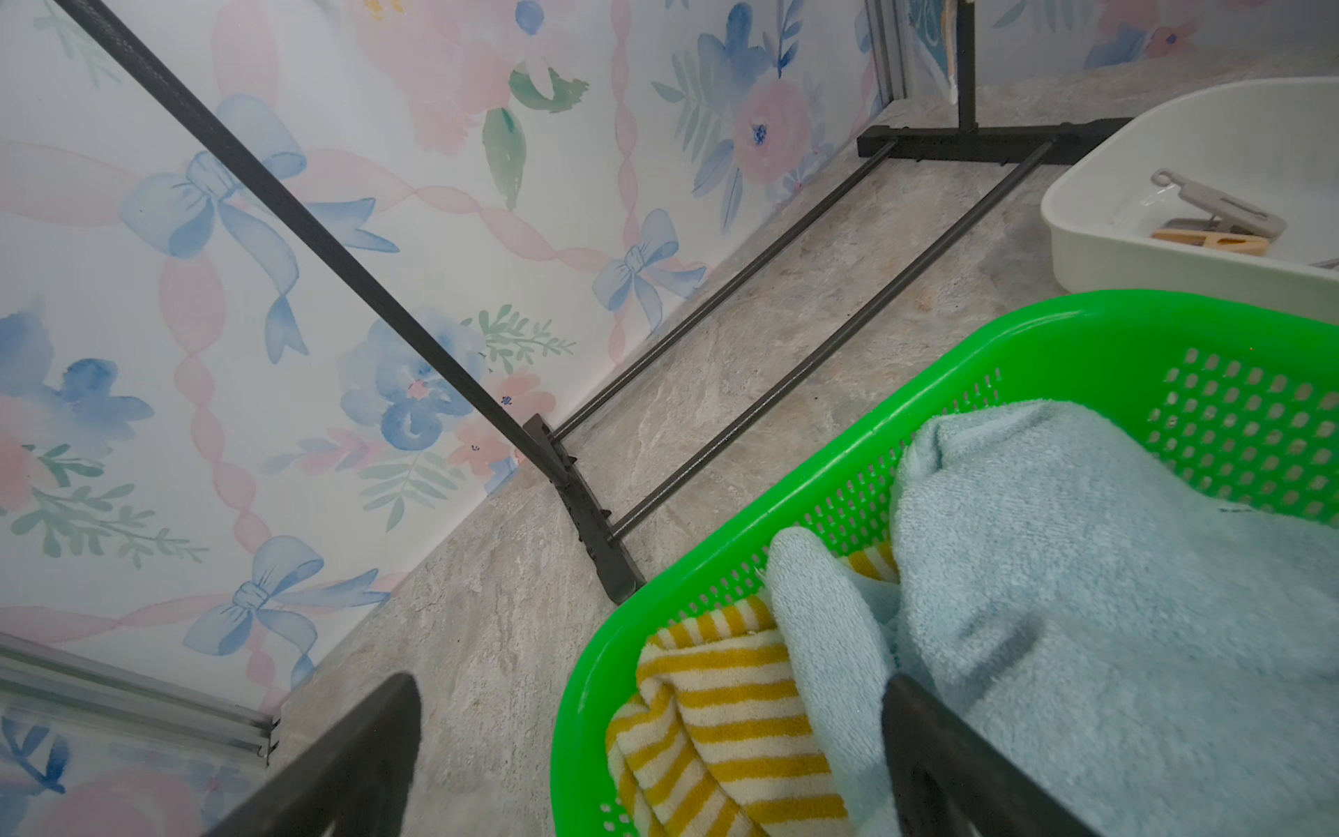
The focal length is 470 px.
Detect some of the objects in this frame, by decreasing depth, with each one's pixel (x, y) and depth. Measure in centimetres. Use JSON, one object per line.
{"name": "black metal rack", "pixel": [1029, 147], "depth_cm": 47.6}
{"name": "yellow striped cloth", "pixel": [715, 739], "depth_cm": 22.6}
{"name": "light blue towel", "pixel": [1160, 655], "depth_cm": 13.9}

